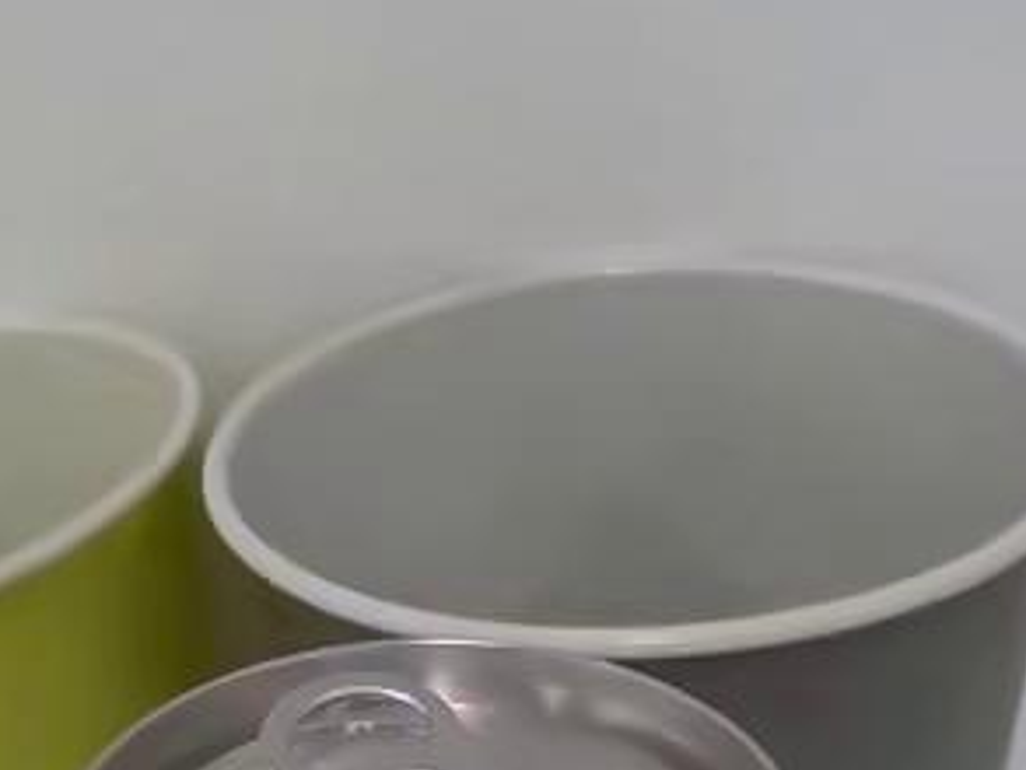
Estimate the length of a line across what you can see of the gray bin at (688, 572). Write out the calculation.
Real size ≈ 20.3 cm
Opposite edges: (371, 323), (1018, 715)
Size in pixels = sqrt((1018 - 371)^2 + (715 - 323)^2) = 756 px
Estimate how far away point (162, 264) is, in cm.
44.2
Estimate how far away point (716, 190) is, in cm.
41.5
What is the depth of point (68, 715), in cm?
32.4
